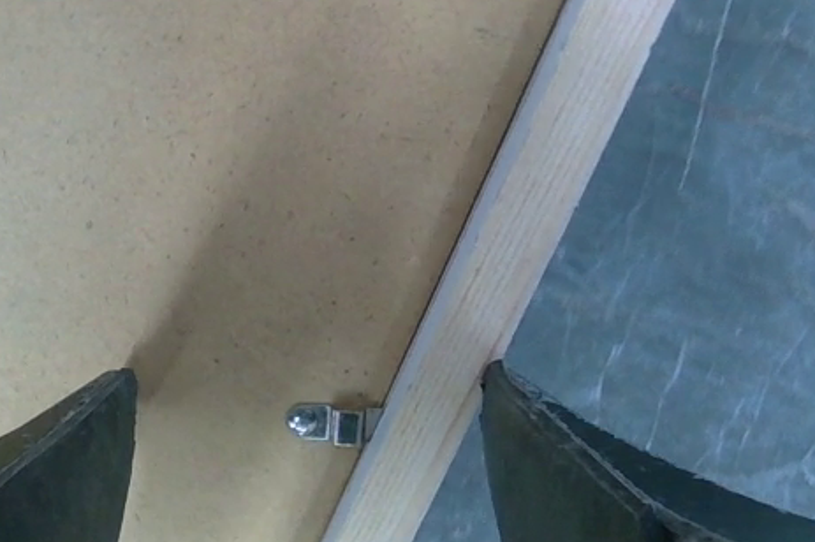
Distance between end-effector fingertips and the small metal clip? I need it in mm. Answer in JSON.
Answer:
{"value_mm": 21}
